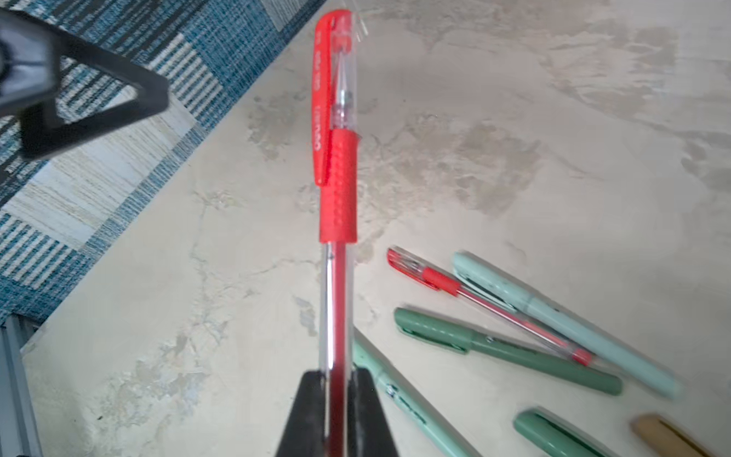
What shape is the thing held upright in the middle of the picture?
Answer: It is long, thin and straight, like a stick.
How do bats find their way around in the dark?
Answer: Many bats make high-pitched sounds and listen for the echoes.
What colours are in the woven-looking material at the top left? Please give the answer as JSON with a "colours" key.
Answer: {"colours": ["blue", "white"]}
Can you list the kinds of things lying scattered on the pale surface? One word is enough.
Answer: Pens
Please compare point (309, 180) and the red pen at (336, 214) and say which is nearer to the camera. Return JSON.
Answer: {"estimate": "red pen at (336, 214)"}
